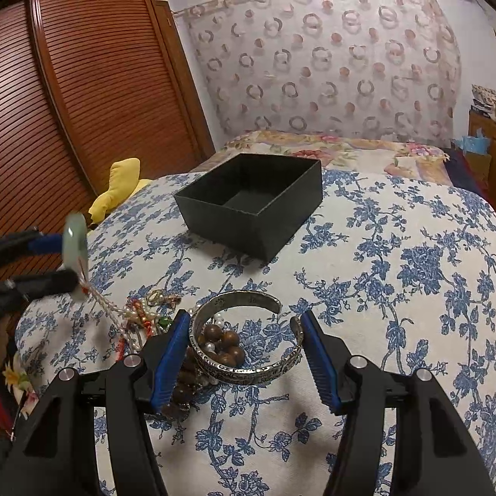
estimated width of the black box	160 mm
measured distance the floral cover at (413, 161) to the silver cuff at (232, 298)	1179 mm
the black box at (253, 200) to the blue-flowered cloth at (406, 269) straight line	218 mm
